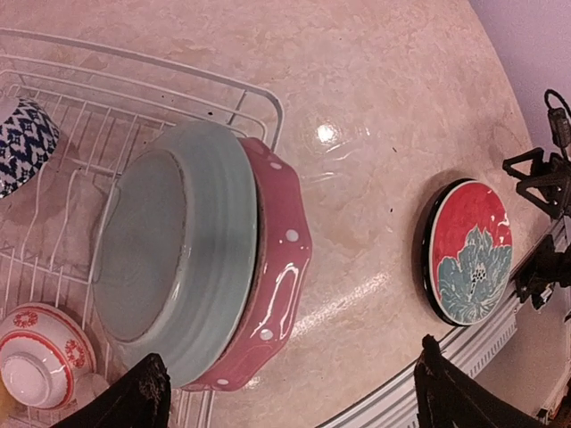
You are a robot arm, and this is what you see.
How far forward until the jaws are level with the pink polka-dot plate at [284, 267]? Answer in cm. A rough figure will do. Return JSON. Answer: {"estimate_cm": 7}
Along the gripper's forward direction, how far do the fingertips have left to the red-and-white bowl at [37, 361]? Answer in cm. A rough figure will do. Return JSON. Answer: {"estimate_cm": 5}
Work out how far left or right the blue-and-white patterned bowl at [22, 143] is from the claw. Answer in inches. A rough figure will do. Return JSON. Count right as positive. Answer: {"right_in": -8}
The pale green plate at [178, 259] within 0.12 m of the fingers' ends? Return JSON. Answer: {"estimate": true}
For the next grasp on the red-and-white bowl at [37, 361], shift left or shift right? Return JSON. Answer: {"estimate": "left"}
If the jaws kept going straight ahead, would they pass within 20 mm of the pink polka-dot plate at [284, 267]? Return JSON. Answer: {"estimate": true}
